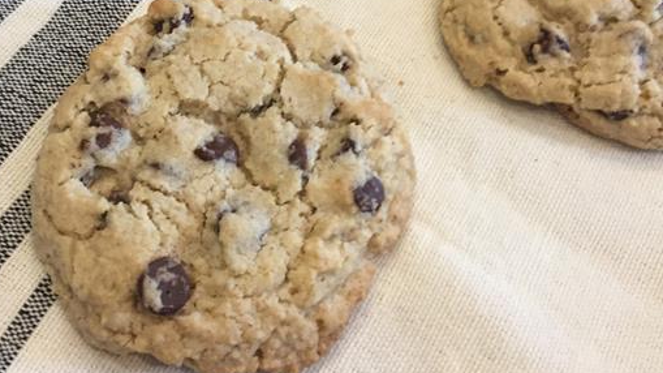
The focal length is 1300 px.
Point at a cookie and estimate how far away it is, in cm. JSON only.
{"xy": [220, 187], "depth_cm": 27.8}
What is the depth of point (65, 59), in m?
0.310
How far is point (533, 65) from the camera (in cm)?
30.3
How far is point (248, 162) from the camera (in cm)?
28.4
